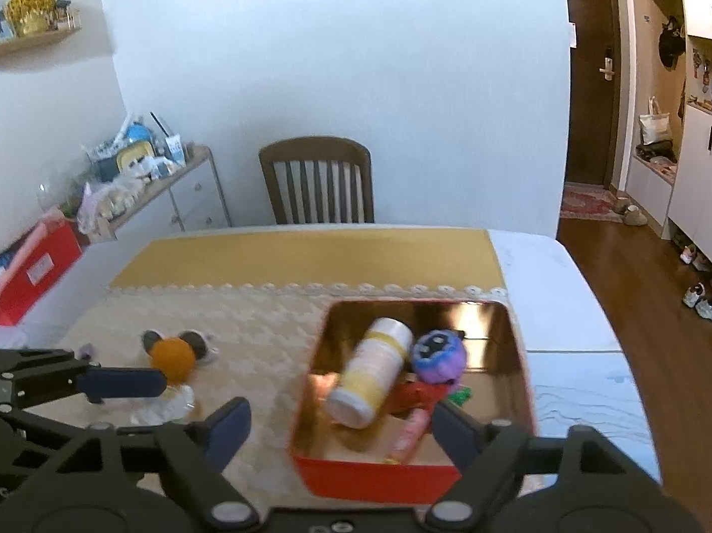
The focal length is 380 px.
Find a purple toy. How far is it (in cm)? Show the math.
Pixel: (440, 354)
Edges: (410, 356), (466, 357)
Apparent size = √((466 - 410)² + (357 - 356)²) = 56 px
Physical size ≈ 5.1 cm
Depth = focal length · physical size / apparent size = 380 · 5.1 / 56 = 34.6 cm
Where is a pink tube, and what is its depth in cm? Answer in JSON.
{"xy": [409, 429], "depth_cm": 29.6}
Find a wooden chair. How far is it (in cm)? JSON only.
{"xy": [317, 181], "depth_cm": 121.5}
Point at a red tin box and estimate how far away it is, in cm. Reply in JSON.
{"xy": [377, 477], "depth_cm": 24.3}
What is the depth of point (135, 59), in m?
1.00
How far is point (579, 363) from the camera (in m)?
0.35
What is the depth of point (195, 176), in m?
1.16
